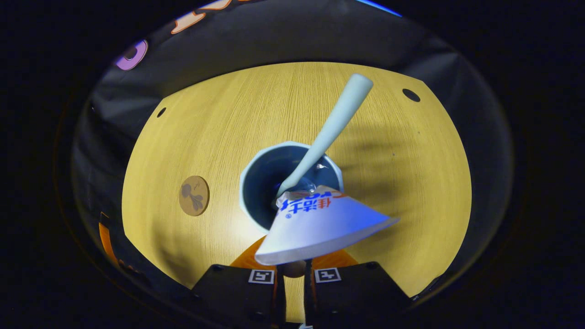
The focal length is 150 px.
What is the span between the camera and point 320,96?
0.867 ft

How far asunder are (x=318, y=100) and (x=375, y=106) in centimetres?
12.0

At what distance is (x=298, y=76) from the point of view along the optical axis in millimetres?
300

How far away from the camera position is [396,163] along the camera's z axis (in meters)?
0.198

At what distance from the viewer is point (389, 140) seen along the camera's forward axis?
21.2cm

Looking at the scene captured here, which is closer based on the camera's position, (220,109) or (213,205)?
(213,205)

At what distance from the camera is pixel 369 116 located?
0.233m

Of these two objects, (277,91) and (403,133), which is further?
(277,91)

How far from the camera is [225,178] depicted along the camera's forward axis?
23.1cm

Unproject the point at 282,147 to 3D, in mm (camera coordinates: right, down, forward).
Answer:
(-9, -20, 121)

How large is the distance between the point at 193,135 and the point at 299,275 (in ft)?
1.190

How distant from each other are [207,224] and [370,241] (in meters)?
0.265

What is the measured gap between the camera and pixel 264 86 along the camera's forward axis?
301 millimetres

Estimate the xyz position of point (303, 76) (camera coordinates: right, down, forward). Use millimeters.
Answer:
(26, -257, 296)

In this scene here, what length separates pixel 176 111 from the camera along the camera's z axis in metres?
0.350

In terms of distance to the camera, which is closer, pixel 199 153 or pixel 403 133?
pixel 403 133

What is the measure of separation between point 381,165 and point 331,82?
23.9 cm

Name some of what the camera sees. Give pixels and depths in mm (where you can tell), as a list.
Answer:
- cup (250,161)
- coaster (194,195): 224 mm
